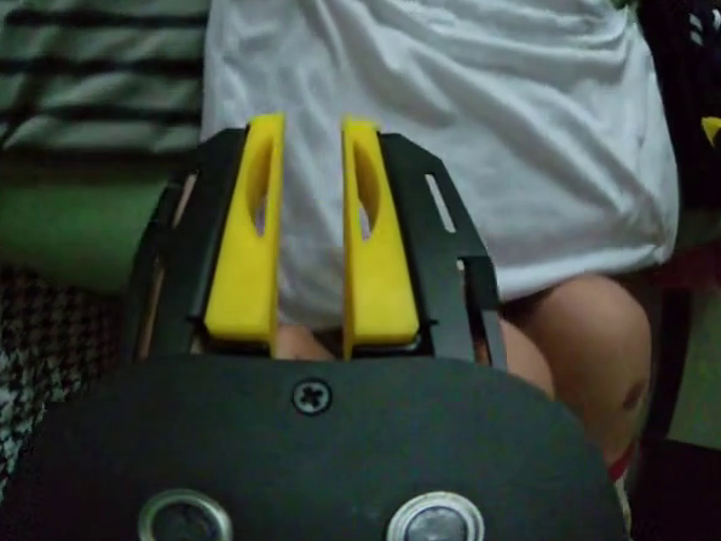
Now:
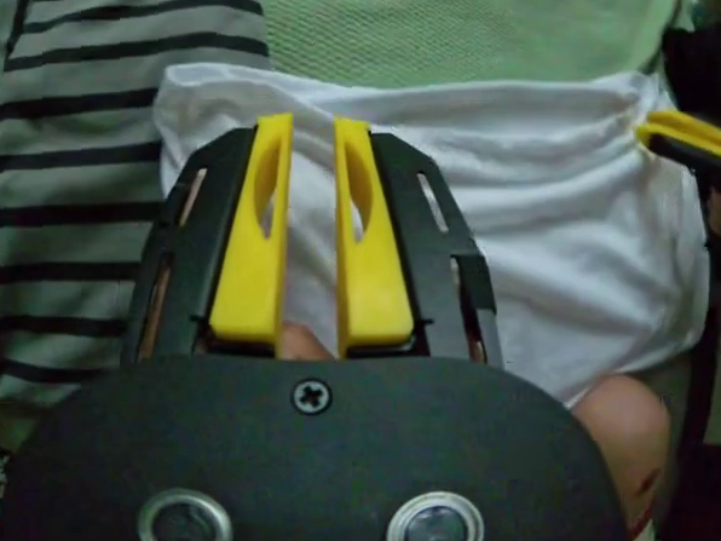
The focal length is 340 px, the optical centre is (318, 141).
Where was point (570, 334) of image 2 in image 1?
[540, 176]
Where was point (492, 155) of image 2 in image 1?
[470, 16]
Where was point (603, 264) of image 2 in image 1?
[568, 126]
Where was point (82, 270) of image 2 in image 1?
[136, 19]
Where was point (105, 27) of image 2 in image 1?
out of view
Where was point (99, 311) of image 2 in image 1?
[141, 52]
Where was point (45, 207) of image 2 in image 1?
out of view
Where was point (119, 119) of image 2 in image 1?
out of view
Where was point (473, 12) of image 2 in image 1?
out of view
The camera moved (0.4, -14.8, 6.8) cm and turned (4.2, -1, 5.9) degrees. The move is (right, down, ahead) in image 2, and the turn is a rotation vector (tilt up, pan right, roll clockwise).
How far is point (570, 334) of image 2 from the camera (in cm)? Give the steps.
Match in image 1: (540, 176)
Lens distortion: too large to triangulate
Estimated depth ≈ 23.8 cm
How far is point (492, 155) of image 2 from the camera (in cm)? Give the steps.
Match in image 1: (470, 16)
Lens distortion: too large to triangulate
Estimated depth ≈ 27.1 cm
